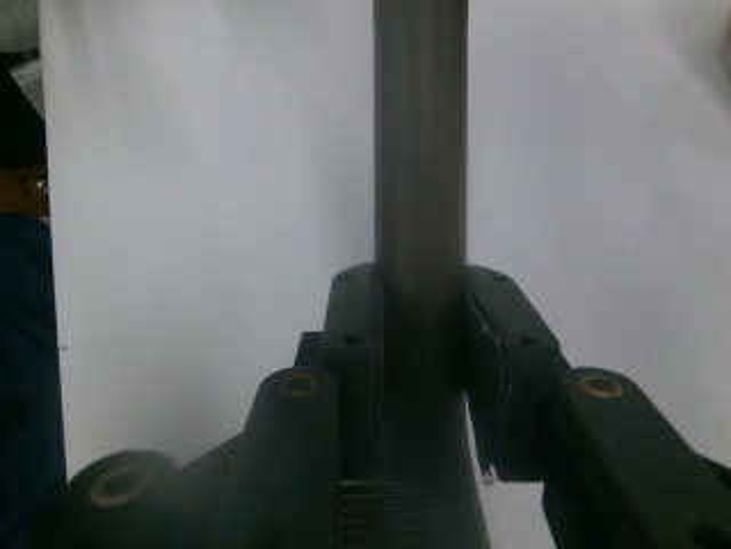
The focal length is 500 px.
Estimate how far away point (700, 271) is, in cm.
17.8
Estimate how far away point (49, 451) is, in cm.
26.6
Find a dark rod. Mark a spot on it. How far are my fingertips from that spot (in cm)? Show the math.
Where the fingertips would meet: pixel (413, 302), depth ≈ 11.2 cm
Dark rod: pixel (419, 26), depth ≈ 7.5 cm
Ahead = object depth − fingertip depth = 7.5 − 11.2 = -3.7 cm
Right of the fingertips ≈ -0.2 cm
Down from the fingertips ≈ -4.4 cm
Total distance = √(ahead² + right² + down²) = √((-3.7)² + (-0.2)² + (-4.4)²) = 5.8 cm
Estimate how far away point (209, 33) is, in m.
0.25
